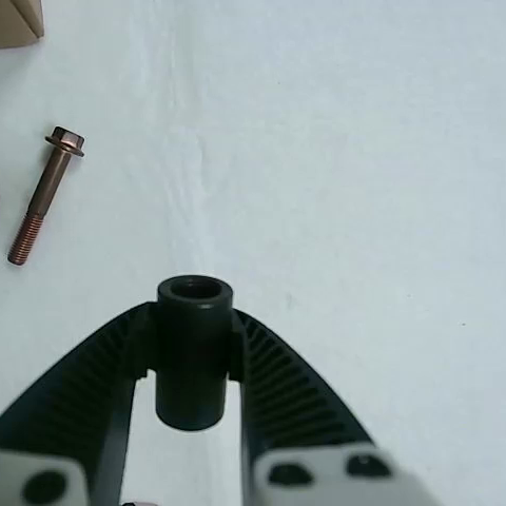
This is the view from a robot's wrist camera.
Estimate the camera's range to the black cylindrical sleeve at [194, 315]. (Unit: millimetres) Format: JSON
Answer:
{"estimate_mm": 123}
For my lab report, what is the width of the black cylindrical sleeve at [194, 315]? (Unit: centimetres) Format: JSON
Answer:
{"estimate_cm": 1.9}
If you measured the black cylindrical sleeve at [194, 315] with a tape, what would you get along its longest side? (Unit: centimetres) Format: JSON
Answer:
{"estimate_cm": 4.3}
